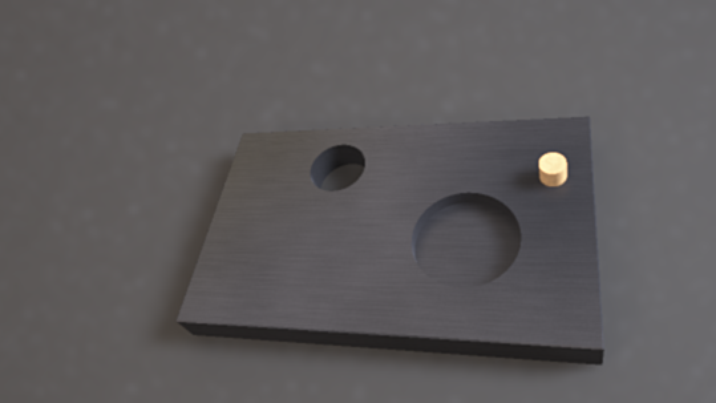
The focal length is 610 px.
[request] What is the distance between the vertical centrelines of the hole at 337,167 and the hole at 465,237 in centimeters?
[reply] 7
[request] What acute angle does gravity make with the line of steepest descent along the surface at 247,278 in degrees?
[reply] 90
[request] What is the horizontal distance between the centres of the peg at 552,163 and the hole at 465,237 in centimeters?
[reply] 4
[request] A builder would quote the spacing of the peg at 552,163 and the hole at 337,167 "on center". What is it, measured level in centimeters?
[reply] 9
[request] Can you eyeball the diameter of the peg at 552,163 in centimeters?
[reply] 1
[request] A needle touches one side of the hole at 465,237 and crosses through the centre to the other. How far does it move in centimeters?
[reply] 4
